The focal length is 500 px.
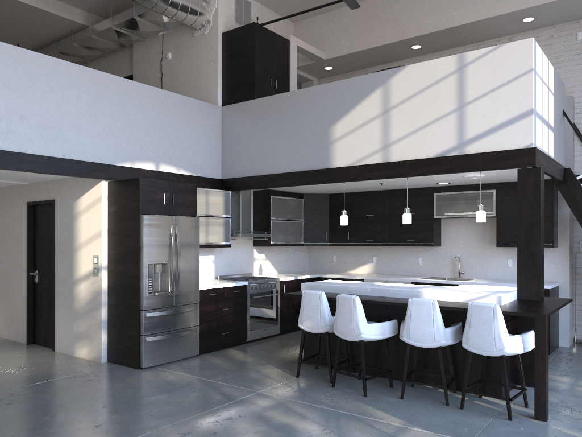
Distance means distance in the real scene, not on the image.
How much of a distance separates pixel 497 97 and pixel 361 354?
9.86 feet

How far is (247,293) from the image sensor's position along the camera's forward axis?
712 cm

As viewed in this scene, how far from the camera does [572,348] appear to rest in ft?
22.3

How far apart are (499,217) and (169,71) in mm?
5694

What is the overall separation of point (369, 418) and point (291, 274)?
4507mm

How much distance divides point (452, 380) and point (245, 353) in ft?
9.17

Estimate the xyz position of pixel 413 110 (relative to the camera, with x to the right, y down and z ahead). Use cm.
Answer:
(142, -133, 582)

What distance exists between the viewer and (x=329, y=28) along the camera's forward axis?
28.9 feet

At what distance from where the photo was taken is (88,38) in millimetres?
8745

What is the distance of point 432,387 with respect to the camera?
16.4ft

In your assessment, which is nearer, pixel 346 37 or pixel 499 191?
pixel 499 191

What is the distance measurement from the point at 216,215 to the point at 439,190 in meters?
3.37

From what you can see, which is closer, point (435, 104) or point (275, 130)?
point (435, 104)

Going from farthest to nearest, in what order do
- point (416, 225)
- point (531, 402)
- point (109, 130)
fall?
point (416, 225) > point (109, 130) > point (531, 402)

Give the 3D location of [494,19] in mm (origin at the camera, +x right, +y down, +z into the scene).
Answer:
(2910, -2965, 7218)

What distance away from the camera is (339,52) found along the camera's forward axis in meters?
8.66

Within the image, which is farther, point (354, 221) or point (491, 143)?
point (354, 221)

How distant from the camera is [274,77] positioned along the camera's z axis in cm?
772

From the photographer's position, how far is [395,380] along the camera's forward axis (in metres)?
5.24

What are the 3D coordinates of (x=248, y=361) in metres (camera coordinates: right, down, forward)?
(-0.51, 1.63, 6.08)

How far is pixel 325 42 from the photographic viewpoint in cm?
884

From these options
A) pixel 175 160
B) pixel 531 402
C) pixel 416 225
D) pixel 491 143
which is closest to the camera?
pixel 531 402

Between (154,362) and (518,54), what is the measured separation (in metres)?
5.15
